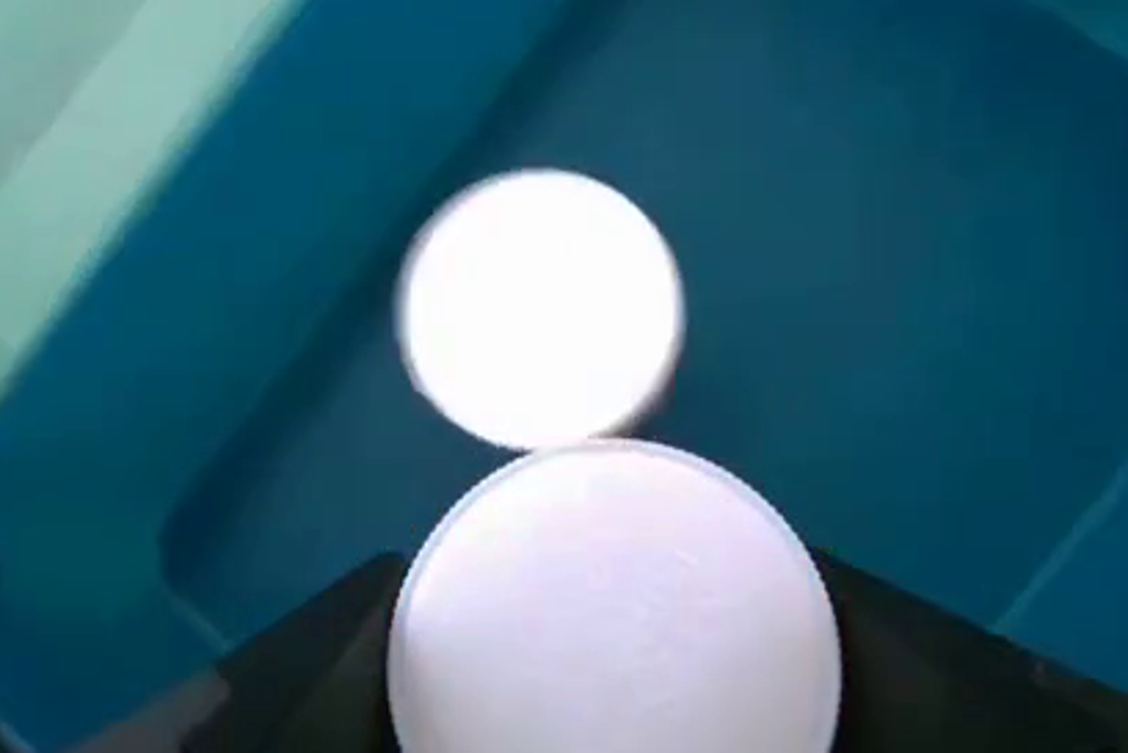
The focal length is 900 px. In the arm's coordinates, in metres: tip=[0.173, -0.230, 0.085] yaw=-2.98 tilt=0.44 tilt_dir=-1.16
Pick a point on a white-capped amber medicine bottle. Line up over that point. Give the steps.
White-capped amber medicine bottle: at (616, 671)
Spot straight below the gripper: (589, 589)
Gap right in the picture ≈ 0.004 m
Gap up in the picture ≈ -0.007 m
Picture right, in the arm's axes = (cos(yaw), sin(yaw)) = (cos(-2.98), sin(-2.98)) = (-0.987, -0.161)
Picture up, in the arm's axes = (-sin(yaw), cos(yaw)) = (0.161, -0.987)
Move = gap right × picture right + gap up × picture up = 0.004 × (-0.987, -0.161) + (-0.007) × (0.161, -0.987) = (-0.005, 0.006) m
Target = tip + move = (0.173, -0.230) + (-0.005, 0.006) = (0.168, -0.224) m
Length of the move = √((-0.005)² + 0.006²) = 0.008 m
Lined up already (within 0.02 m)? 0.008 < 0.02, so yes
